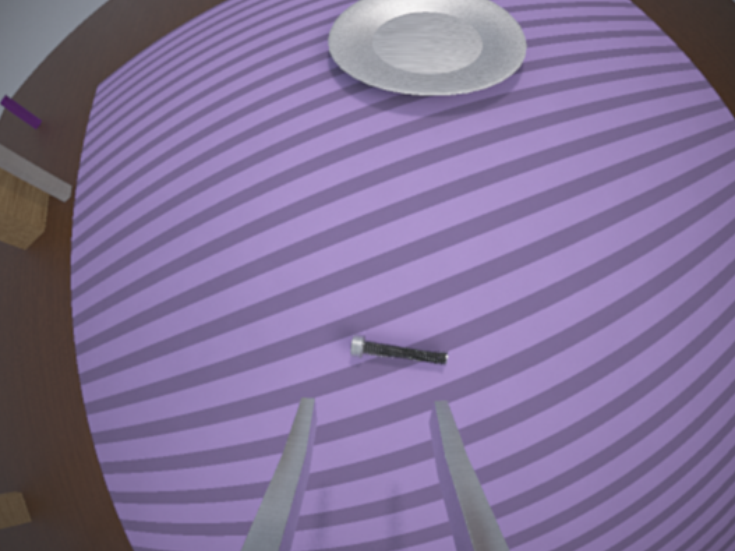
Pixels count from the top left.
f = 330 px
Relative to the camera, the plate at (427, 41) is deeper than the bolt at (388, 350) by 0.063 m.
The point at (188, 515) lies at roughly 0.206 m from the camera.
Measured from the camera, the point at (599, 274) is 0.203 m away.
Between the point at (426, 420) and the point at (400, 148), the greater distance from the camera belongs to the point at (400, 148).
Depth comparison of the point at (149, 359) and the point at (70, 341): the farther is the point at (70, 341).
